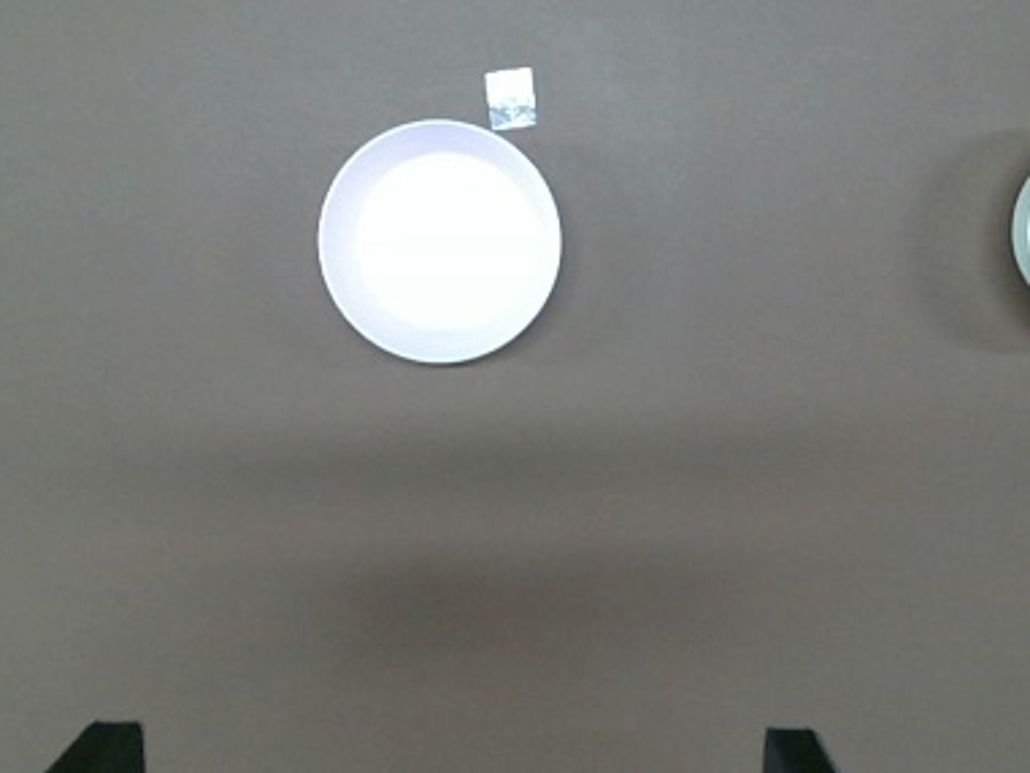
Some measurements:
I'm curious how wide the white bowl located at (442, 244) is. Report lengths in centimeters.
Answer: 12.5 cm, roughly.
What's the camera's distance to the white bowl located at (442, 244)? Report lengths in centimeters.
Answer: The camera is 55.8 cm from the white bowl located at (442, 244).
